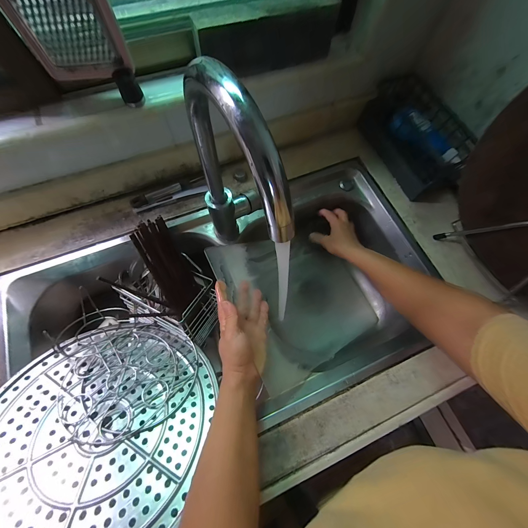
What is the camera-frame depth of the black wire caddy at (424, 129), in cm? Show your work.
Edges: (377, 87), (457, 184)
Real span across the view ≈ 26.4 cm
Span in pixels = √((457 - 377)² + (184 - 87)²) = 126 px
Focal length ≈ 240 px
Distance from the camera = focal length × real span / span in pixels = 240 × 26.4 / 126 = 50.3 cm
